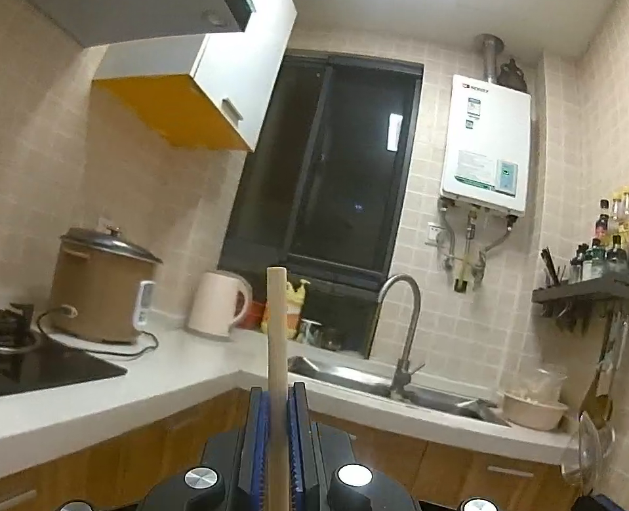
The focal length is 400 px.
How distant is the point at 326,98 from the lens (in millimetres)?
1767

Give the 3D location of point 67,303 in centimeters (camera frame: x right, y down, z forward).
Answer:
(-55.5, 9.6, 78.3)

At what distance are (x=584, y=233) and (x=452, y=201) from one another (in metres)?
0.544

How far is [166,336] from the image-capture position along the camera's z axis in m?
1.152

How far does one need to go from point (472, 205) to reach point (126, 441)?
139.0cm

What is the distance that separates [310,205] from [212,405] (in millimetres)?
1025

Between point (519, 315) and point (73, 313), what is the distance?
1454 millimetres

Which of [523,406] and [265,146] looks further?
[265,146]

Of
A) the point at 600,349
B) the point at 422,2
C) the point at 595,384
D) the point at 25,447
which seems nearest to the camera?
the point at 25,447

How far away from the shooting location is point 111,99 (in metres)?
1.078

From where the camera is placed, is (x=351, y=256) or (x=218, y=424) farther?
(x=351, y=256)

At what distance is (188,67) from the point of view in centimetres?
91.5

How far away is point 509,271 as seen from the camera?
1.462 metres

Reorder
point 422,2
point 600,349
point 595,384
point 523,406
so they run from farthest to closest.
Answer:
point 422,2, point 523,406, point 600,349, point 595,384

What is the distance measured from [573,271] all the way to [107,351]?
1221 mm

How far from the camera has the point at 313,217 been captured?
1.691 metres

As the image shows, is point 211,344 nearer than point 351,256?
Yes

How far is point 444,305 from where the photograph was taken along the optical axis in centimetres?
149.2

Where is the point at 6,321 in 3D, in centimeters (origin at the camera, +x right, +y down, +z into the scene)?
(-52.5, 9.9, 53.6)

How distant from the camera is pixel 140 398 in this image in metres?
0.547

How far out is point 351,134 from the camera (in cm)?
171.9

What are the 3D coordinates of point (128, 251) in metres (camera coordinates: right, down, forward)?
(-0.421, -0.016, 0.853)

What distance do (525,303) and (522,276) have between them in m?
0.137
